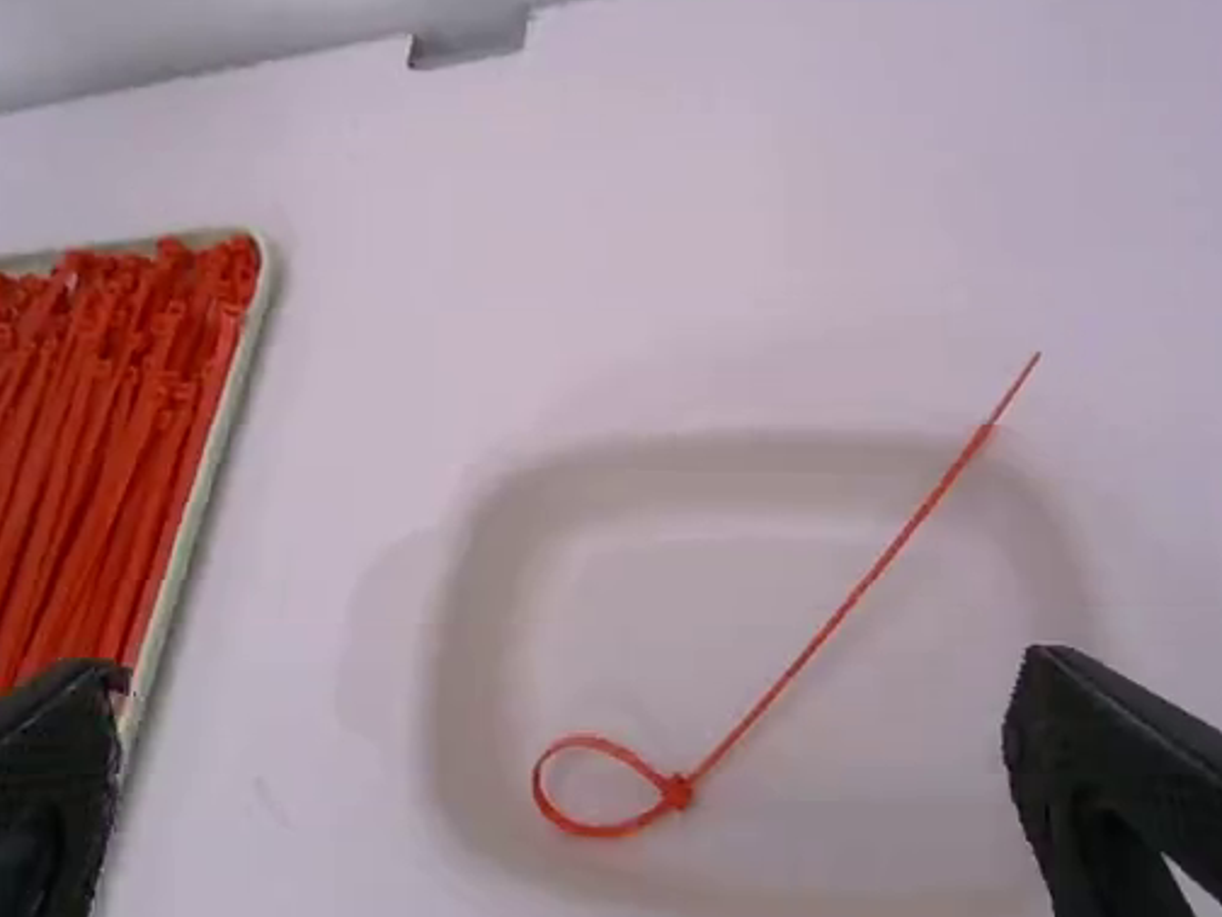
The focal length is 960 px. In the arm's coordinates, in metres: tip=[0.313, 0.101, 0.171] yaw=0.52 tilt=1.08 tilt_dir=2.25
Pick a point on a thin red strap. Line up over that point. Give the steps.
Thin red strap: at (675, 789)
Going straight down, the gripper lands at: (788, 896)
Gap right in the image: about -0.029 m
Gap up in the image: about 0.028 m
Image right, in the arm's axes = (cos(yaw), sin(yaw)) = (cos(0.52), sin(0.52)) = (0.868, 0.497)
Image up, in the arm's axes = (-sin(yaw), cos(yaw)) = (-0.497, 0.868)
Move = gap right * image right + gap up * image up = -0.029 * (0.868, 0.497) + 0.028 * (-0.497, 0.868) = (-0.039, 0.010) m
Goal = tip + move = (0.313, 0.101) + (-0.039, 0.010) = (0.274, 0.111) m
Distance to move = sqrt((-0.039)^2 + 0.010^2) = 0.040 m
Lined up already (within 0.02 m)? 0.040 >= 0.02, so no
